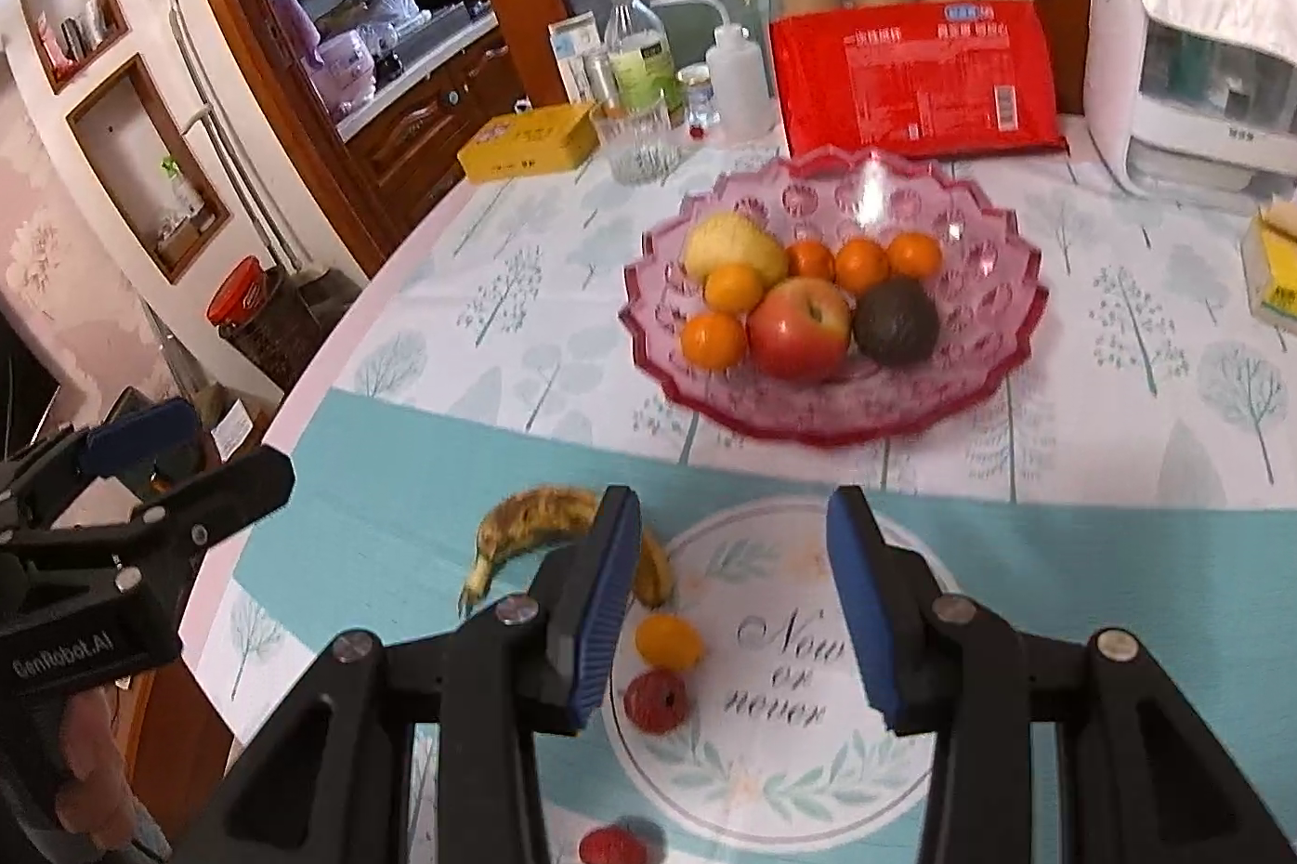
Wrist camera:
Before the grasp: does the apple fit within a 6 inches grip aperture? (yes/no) Yes.
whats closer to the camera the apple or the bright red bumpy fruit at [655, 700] The bright red bumpy fruit.
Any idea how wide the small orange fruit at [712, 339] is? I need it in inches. ~1.6 inches.
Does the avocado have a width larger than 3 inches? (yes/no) No.
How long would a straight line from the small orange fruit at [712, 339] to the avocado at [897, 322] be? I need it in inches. ~4.5 inches.
